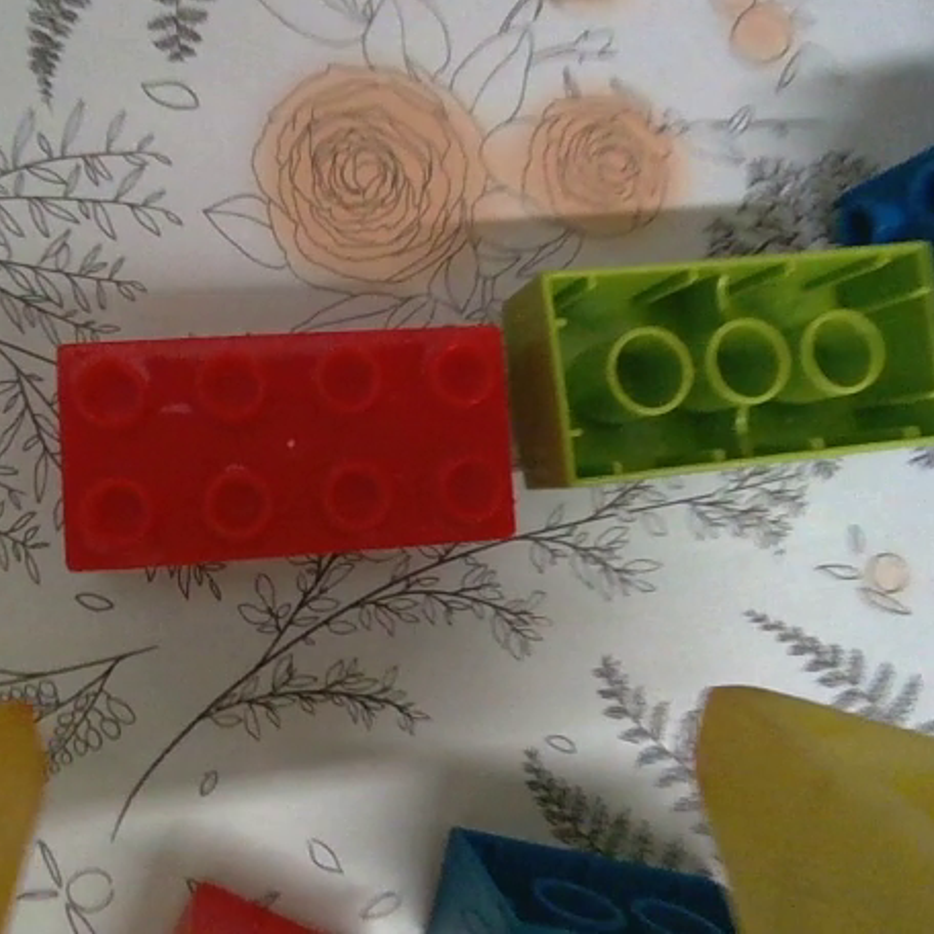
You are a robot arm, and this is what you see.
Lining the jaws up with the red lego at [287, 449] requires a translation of 1.1 cm to the left and 2.3 cm up.
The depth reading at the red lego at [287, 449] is 11.0 cm.
